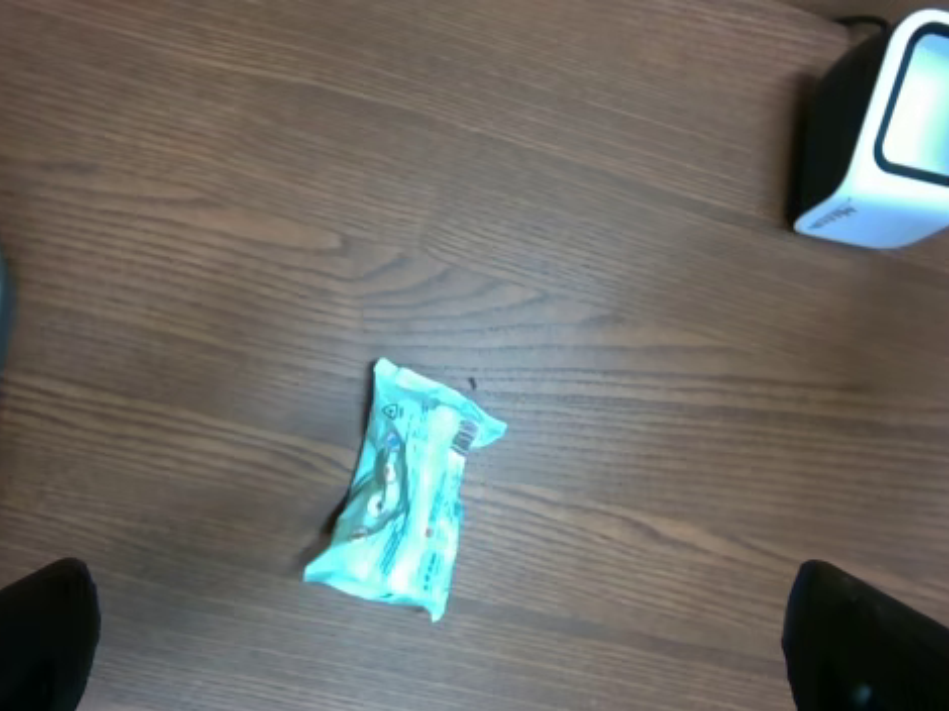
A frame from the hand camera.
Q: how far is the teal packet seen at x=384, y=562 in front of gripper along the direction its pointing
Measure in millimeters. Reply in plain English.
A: Along the gripper's pointing direction, the teal packet lies ahead of the fingertips by 196 millimetres.
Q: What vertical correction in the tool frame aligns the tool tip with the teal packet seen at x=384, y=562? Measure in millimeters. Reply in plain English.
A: For the arm to point straight at the teal packet seen at x=384, y=562, its up/down shift in gripper coordinates is 175 millimetres down.
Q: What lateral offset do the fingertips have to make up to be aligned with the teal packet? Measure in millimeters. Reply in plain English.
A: The horizontal offset in the image from the tool tip to the teal packet is 25 millimetres to the left.
